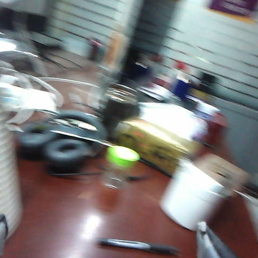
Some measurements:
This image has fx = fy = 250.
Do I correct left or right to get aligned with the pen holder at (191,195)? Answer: right
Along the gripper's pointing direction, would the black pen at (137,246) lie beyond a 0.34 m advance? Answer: no
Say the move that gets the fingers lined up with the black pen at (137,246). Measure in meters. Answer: right 0.027 / down 0.285
